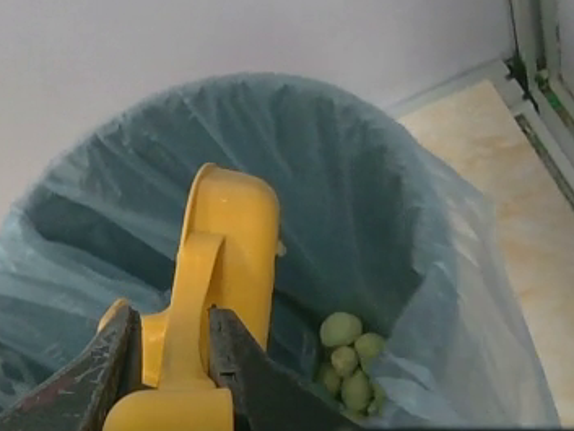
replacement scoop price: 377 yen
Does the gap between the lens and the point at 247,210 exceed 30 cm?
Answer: no
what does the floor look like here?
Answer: it's a light beige floor with a smooth, marbled look.
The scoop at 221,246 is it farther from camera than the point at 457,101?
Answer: no
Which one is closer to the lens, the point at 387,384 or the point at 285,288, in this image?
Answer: The point at 387,384 is closest.
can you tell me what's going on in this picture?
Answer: a gripper is holding a yellow scoop over a bin lined with a plastic bag, with some greenish clumps at the bottom.
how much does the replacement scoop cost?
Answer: it costs 377 yen.
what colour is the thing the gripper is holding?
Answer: it's yellow.
